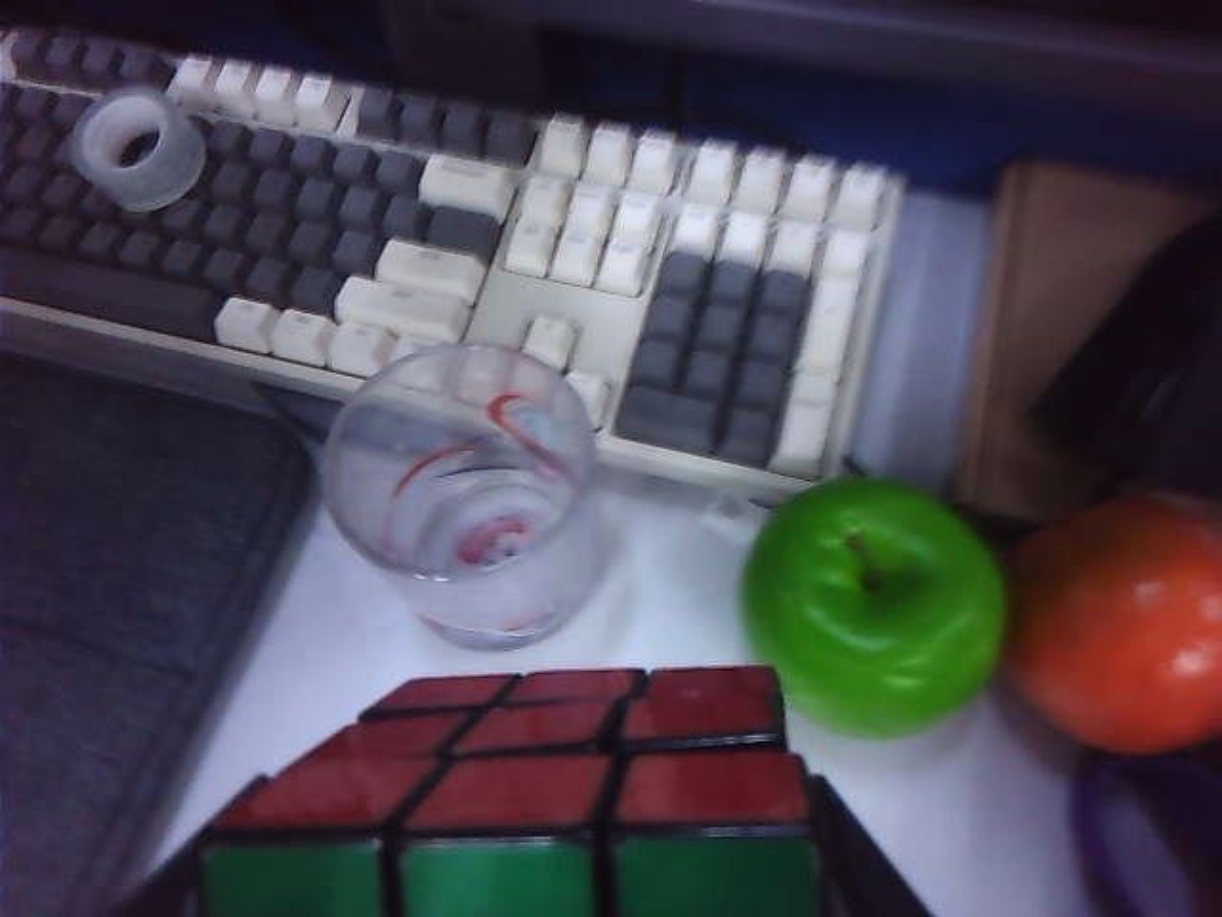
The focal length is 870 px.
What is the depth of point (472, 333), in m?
0.328
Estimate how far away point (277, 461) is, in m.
0.330
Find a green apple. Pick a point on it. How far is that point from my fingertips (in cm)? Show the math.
Where the fingertips would meet: pixel (540, 794), depth ≈ 9.6 cm
Green apple: pixel (871, 591), depth ≈ 25.7 cm
Ahead = object depth − fingertip depth = 25.7 − 9.6 = 16.1 cm
Right of the fingertips ≈ 8.3 cm
Down from the fingertips ≈ 0.3 cm
Distance = √(ahead² + right² + down²) = √(16.1² + 8.3² + 0.3²) = 18.1 cm
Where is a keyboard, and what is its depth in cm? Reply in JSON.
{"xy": [697, 281], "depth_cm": 33.1}
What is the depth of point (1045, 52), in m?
0.200
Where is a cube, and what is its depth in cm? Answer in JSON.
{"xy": [499, 845], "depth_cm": 7.6}
